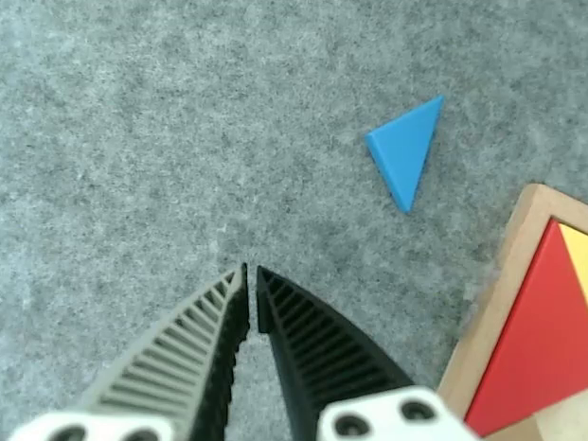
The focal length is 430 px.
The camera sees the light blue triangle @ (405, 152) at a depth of 16.7 centimetres.
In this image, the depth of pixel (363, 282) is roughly 17.0 centimetres.
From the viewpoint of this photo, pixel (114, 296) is 16.4 centimetres away.
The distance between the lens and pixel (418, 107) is 17.0 centimetres.
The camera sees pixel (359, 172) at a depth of 17.3 centimetres.
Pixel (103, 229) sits 16.6 centimetres from the camera.
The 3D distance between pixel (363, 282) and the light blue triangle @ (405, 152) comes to 5.4 centimetres.
